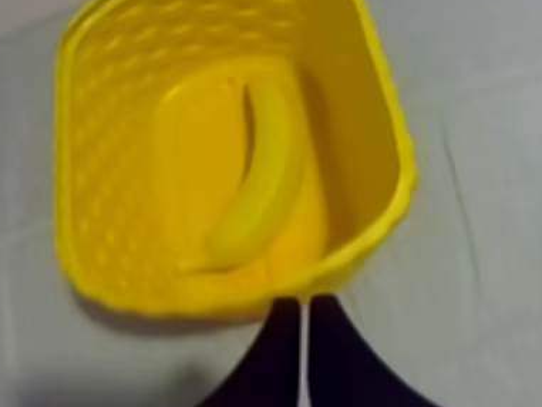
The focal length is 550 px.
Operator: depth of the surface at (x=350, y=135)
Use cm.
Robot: 36.6 centimeters
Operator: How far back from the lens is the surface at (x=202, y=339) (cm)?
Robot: 36.1 centimeters
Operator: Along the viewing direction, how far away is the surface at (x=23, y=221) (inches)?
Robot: 16.6 inches
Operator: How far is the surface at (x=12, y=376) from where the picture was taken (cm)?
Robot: 37.4 centimeters
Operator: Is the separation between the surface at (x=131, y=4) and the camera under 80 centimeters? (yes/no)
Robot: yes
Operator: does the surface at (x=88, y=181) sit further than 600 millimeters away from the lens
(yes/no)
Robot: no
